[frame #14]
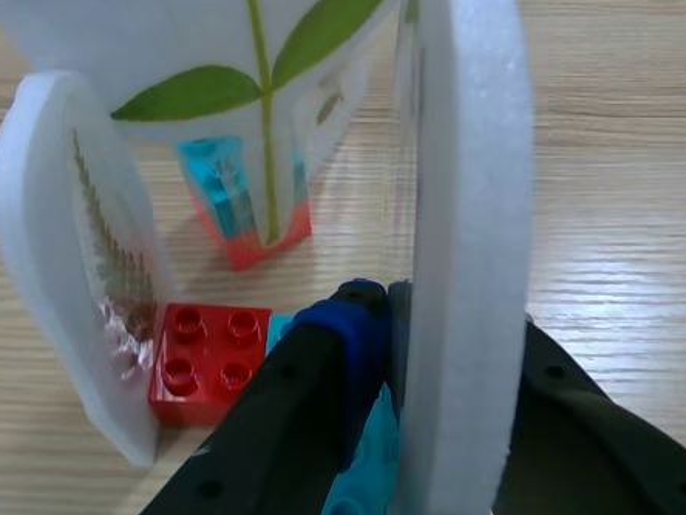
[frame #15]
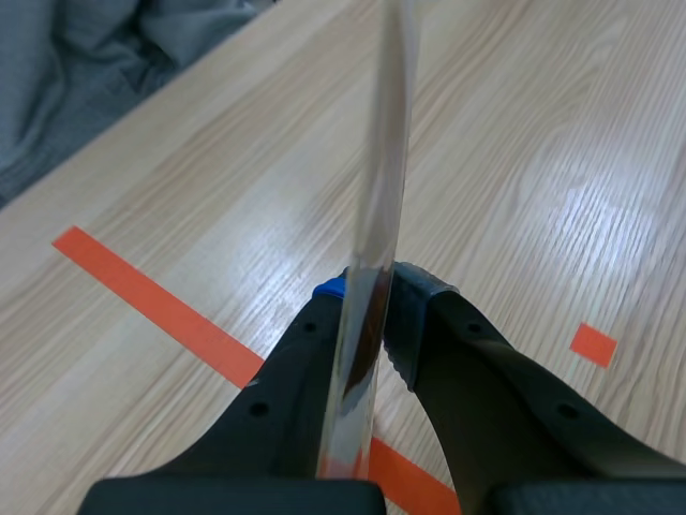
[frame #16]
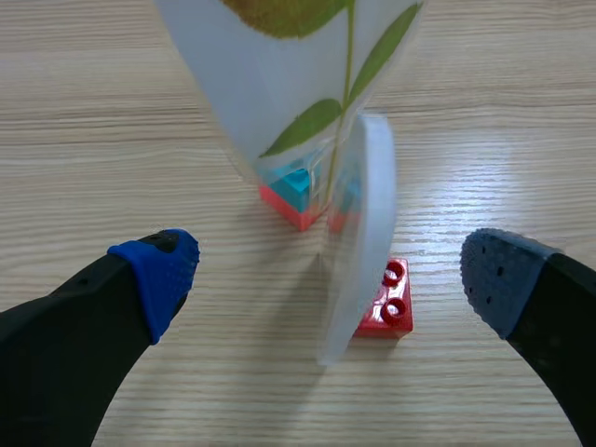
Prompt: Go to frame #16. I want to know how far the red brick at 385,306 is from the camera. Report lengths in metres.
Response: 0.157 metres

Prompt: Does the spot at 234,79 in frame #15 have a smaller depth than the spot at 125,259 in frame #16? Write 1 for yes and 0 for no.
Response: 0

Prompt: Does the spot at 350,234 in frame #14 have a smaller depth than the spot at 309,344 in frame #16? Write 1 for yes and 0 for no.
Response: 0

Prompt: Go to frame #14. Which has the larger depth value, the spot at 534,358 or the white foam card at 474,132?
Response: The spot at 534,358

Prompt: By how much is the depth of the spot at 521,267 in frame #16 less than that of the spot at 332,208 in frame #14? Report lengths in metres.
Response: 0.148 metres

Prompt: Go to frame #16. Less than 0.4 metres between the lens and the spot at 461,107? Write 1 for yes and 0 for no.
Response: 1

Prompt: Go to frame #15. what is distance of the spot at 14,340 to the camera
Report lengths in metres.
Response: 0.266 metres

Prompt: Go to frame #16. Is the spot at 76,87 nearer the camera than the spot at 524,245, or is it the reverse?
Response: The spot at 524,245

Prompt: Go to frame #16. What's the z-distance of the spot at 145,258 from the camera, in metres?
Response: 0.089 metres

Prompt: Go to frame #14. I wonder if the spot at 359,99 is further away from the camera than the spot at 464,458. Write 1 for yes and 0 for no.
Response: 1

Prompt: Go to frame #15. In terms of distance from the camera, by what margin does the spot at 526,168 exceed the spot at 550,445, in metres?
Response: 0.236 metres

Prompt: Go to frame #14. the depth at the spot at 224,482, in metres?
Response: 0.086 metres

